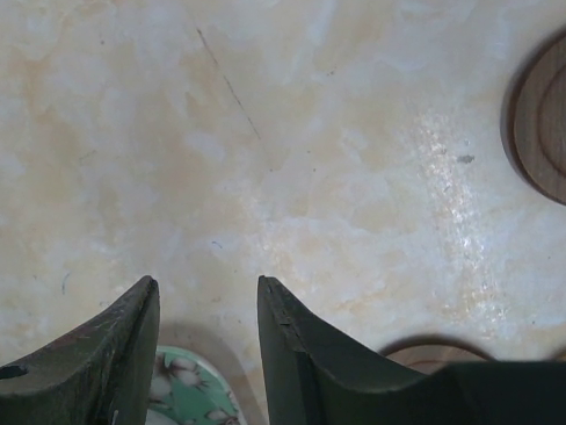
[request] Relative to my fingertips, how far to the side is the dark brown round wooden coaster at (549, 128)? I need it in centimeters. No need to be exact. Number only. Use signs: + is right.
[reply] 16
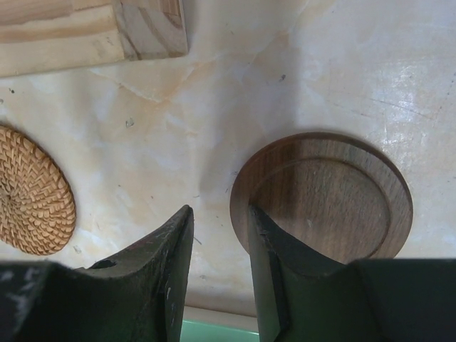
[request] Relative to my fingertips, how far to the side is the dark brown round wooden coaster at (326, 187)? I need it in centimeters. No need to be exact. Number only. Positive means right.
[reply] 5
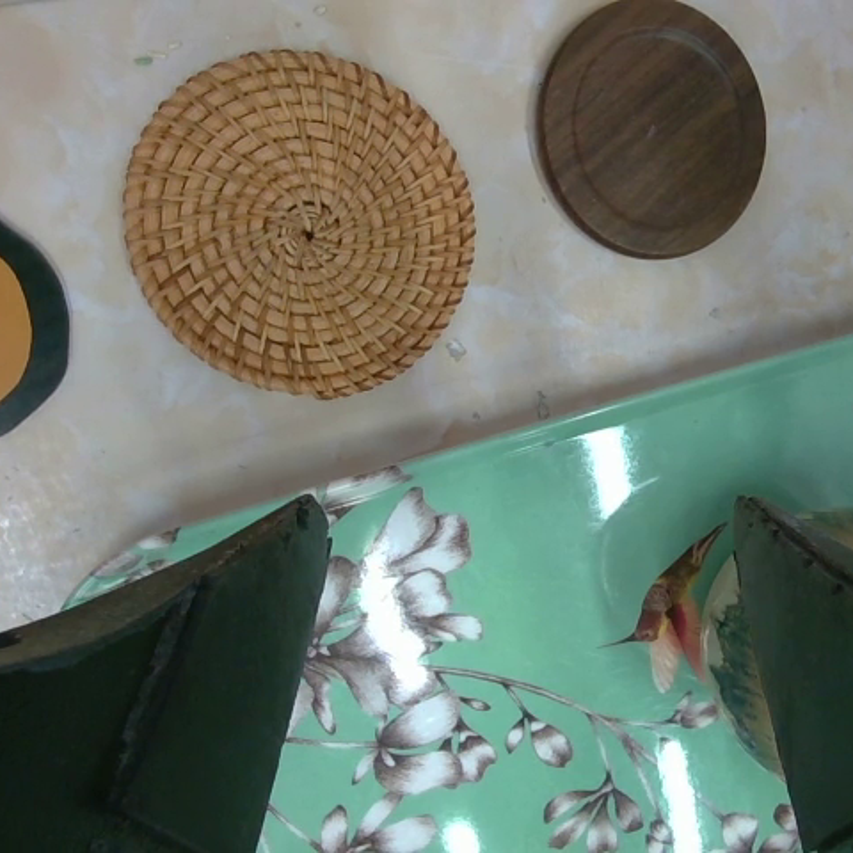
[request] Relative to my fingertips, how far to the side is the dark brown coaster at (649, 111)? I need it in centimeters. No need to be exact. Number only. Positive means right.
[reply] 4
